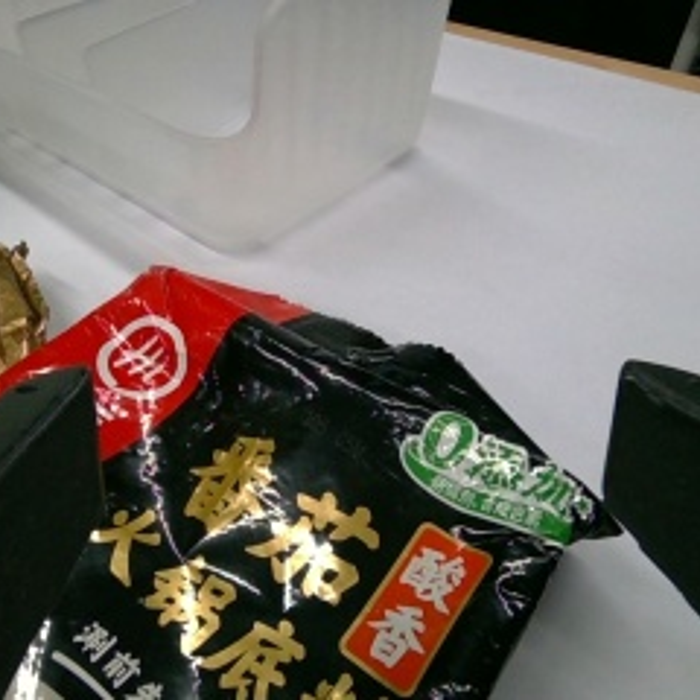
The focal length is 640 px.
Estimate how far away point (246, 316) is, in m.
0.176
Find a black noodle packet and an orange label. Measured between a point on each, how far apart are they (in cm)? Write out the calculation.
Black noodle packet: pixel (342, 523), depth ≈ 13.7 cm
Orange label: pixel (395, 637), depth ≈ 12.2 cm
Gap across the image ≈ 2.0 cm
Depth gap = 13.7 − 12.2 = 1.5 cm
Total distance = √(gap across the image² + depth gap²) = √(2.0² + 1.5²) = 2.5 cm
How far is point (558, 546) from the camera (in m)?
0.126
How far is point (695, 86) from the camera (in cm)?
39.1
